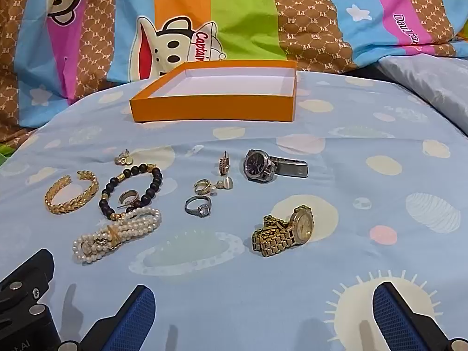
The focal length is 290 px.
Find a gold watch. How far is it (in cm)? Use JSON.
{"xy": [284, 231], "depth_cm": 17.8}
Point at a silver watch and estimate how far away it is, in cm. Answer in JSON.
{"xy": [273, 167], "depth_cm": 23.0}
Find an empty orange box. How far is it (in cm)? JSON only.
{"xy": [212, 107], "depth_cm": 32.0}
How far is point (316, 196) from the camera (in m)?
0.219
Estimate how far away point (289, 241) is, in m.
0.179
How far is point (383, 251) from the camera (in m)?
0.176
